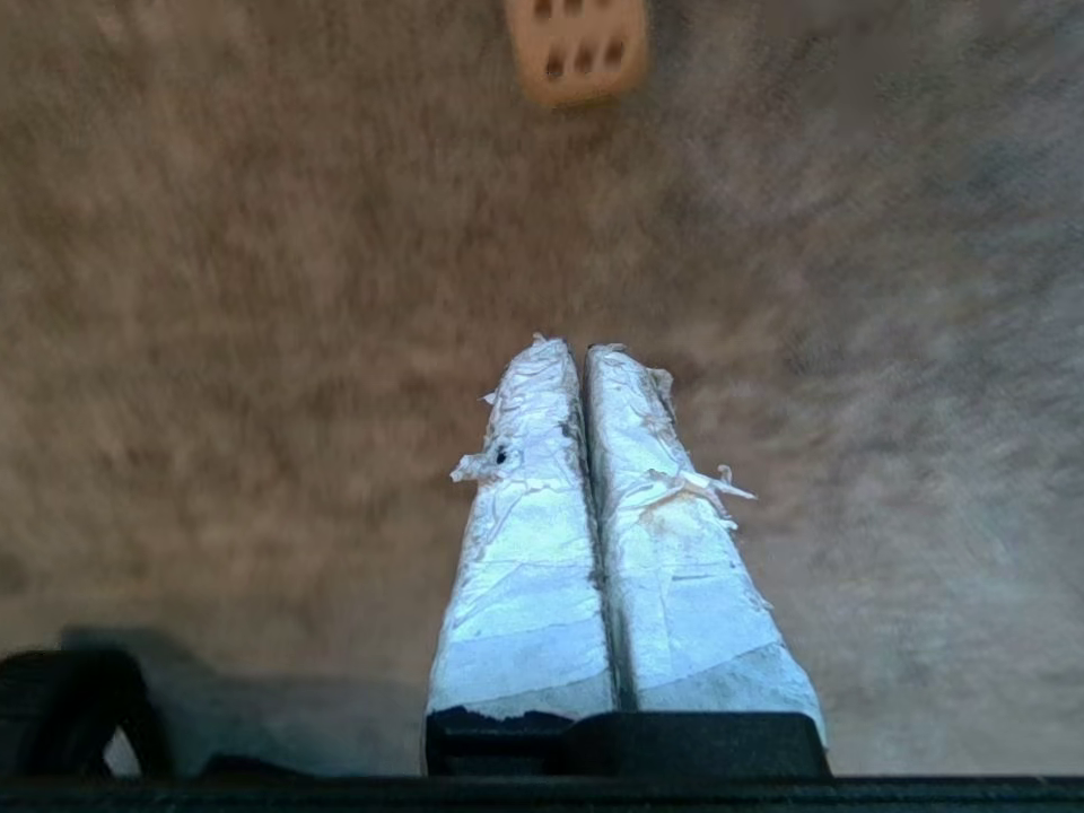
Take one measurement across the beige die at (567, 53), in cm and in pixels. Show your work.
True size ≈ 5.1 cm
Opposite edges: (514, 53), (647, 53)
Apparent size = 647 − 514 = 133 px
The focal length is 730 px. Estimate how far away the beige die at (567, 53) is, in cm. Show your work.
Distance = focal length × true size / apparent size = 730 × 5.1 / 133 = 28.0 cm
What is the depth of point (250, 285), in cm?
37.3
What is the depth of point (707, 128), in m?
0.334
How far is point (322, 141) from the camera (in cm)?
34.3
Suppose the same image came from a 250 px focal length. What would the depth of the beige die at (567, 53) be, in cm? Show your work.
Distance = focal length × true size / apparent size = 250 × 5.1 / 133 = 9.6 cm
